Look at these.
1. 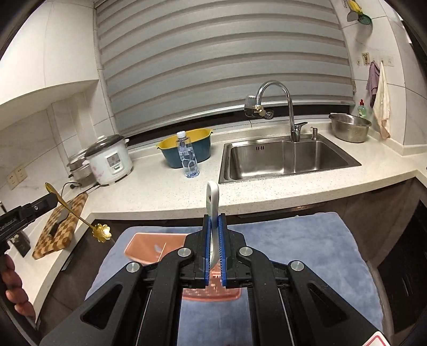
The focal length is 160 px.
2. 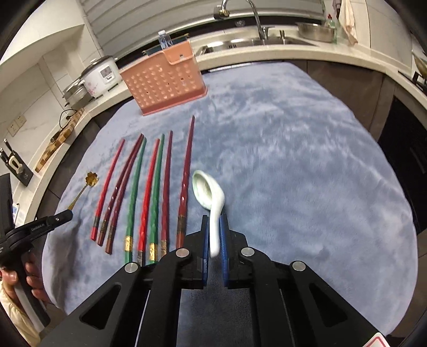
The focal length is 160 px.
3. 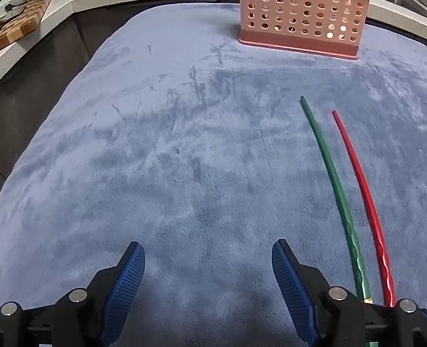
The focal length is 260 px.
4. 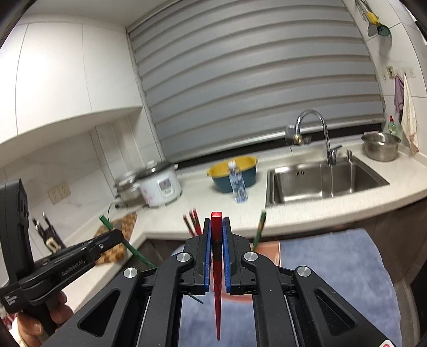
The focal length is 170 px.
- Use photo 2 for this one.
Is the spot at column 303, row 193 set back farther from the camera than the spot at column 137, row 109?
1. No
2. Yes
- 1.
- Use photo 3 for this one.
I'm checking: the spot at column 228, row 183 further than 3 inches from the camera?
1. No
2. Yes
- 2.
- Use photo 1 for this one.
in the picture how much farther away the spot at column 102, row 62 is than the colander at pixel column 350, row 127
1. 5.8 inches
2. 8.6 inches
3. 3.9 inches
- 1.
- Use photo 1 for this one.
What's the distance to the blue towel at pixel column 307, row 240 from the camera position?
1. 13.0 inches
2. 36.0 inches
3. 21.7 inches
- 1.
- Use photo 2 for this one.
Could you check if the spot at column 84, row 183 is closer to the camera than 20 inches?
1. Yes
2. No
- 1.
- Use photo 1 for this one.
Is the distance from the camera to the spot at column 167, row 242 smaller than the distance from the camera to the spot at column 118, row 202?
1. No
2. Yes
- 2.
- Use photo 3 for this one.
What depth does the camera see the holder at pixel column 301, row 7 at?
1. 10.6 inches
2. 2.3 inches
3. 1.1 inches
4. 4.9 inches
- 1.
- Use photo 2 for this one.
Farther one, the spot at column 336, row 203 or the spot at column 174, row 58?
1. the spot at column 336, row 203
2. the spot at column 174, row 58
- 2.
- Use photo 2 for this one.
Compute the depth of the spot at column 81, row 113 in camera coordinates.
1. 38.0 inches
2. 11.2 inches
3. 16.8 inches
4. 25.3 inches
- 4.
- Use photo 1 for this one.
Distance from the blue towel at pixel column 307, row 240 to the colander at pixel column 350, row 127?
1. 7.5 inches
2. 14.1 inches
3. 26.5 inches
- 3.
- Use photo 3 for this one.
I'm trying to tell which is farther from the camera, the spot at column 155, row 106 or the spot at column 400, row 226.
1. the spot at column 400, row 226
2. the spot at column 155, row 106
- 2.
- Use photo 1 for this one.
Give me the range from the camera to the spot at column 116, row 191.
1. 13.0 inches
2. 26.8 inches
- 2.
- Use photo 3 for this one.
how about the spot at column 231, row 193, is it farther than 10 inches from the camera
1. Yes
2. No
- 2.
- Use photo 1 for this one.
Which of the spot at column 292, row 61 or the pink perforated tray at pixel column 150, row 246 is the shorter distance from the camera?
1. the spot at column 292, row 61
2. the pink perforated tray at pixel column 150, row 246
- 2.
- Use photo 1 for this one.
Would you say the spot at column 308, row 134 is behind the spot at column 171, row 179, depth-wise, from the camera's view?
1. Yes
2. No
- 1.
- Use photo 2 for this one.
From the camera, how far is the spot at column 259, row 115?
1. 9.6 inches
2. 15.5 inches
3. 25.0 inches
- 1.
